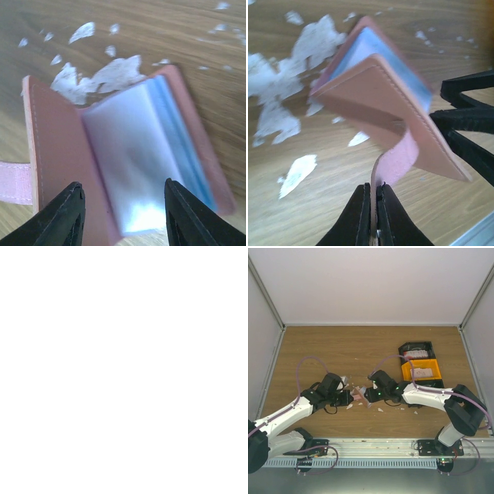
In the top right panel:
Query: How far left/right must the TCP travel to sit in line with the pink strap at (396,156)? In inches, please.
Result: right 0.5 inches
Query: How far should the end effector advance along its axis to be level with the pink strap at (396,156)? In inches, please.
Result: approx. 0.6 inches
